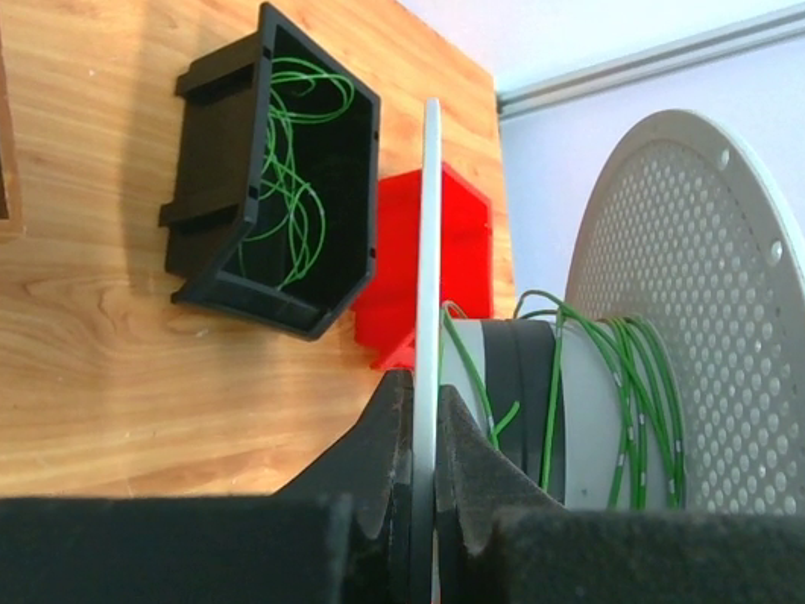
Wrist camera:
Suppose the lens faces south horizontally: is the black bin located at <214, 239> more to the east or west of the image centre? east
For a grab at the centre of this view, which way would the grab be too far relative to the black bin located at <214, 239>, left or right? right
